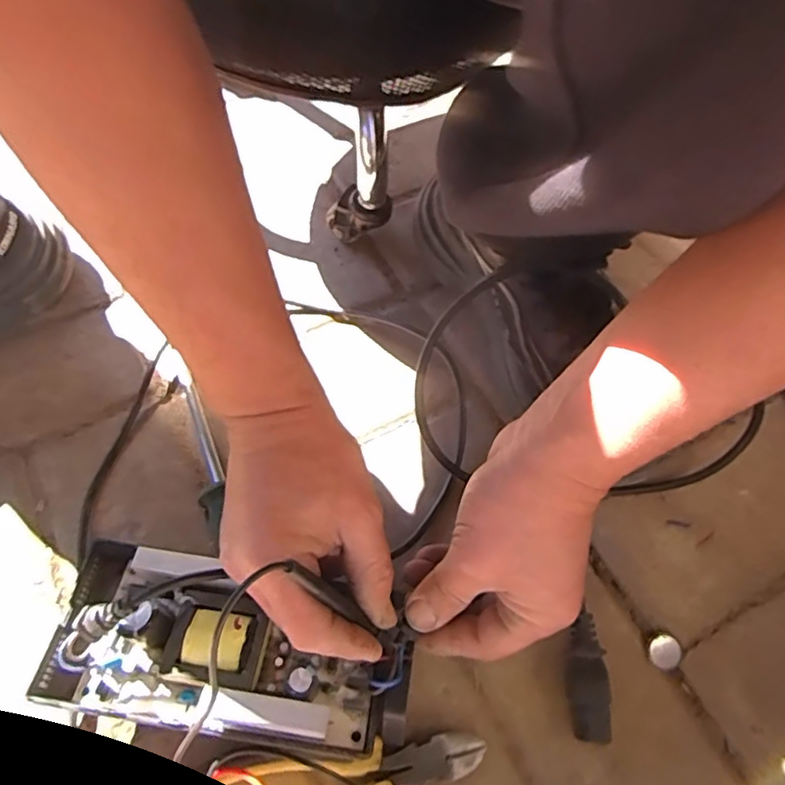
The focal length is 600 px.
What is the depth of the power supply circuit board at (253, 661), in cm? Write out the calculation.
Edges: (55, 629), (410, 690)
Real size ≈ 17.5 cm
Apparent size = √((410 - 55)² + (690 - 629)²) = 360 px
Depth = focal length · real size / apparent size = 600 · 17.5 / 360 = 29.2 cm
